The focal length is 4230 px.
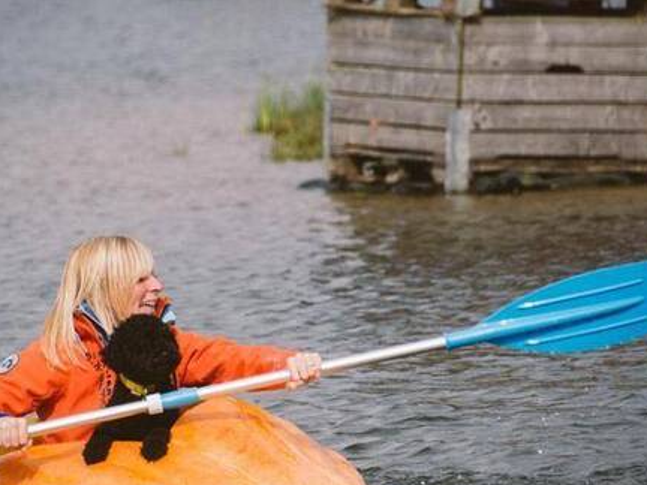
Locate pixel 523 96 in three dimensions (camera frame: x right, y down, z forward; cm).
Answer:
(128, -93, 2707)

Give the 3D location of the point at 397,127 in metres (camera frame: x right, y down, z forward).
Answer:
(0.49, -0.76, 27.98)

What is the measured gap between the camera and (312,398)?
18496 millimetres

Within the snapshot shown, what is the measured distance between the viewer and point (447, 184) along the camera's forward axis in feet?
91.3

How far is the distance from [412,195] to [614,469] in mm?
12876

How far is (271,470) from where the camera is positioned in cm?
1356

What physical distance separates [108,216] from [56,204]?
4.64 feet

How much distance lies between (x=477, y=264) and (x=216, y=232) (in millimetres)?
3687

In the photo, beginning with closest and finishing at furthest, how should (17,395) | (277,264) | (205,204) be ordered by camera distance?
(17,395), (277,264), (205,204)

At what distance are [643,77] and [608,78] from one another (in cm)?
23

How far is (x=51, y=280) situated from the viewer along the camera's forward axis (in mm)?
24376

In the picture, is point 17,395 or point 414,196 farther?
point 414,196

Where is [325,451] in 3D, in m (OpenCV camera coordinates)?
(0.01, 0.71, 14.40)

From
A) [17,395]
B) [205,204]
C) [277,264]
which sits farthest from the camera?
[205,204]

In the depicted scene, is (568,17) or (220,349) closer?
(220,349)

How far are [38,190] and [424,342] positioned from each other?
58.8 feet

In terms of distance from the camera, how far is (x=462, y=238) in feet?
82.2

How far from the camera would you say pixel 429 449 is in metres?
16.4

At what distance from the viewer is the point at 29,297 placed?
23.4 metres

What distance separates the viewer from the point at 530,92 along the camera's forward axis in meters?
27.1

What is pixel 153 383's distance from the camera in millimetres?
13376

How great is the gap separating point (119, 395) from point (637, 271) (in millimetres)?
2364

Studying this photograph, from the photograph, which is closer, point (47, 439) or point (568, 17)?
point (47, 439)
